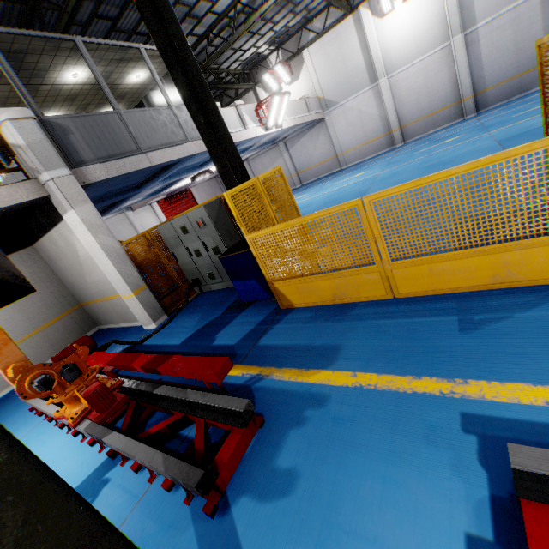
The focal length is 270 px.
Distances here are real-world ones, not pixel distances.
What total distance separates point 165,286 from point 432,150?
12373 mm

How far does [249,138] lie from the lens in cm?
1212

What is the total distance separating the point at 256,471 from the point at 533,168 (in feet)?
12.4

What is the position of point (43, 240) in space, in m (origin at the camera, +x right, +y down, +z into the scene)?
(-6.74, -0.99, 8.00)

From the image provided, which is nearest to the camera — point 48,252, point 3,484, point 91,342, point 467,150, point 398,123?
point 3,484

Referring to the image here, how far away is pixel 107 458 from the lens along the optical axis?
3496 mm

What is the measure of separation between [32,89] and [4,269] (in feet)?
33.2

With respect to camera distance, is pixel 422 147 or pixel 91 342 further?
pixel 422 147

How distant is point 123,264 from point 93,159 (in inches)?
109

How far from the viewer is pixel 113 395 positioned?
152 inches

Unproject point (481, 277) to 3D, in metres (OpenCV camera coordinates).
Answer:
(2.43, 0.04, 3.22)

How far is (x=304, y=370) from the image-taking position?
11.0 ft

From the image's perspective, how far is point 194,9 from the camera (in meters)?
11.3

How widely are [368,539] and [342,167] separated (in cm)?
2187

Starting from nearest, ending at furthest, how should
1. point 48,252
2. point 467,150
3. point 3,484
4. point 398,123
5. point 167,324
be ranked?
point 3,484
point 167,324
point 48,252
point 467,150
point 398,123

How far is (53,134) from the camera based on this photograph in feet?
20.7

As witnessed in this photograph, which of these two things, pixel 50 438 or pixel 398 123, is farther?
pixel 398 123

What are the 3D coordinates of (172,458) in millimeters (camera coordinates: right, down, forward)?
(-932, 1688, 2518)

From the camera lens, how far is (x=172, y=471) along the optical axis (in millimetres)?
2391

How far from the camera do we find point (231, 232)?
6.93 m

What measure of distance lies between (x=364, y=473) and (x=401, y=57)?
69.3 ft

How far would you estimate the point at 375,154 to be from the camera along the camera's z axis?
63.5 ft

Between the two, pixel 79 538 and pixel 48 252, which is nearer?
pixel 79 538
